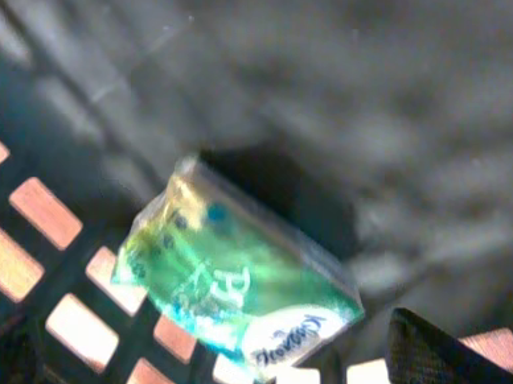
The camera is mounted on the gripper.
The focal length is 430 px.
[request] Forward gap along the approach axis between gripper tips and the snack packet, in cm? Round it.
[reply] 3 cm
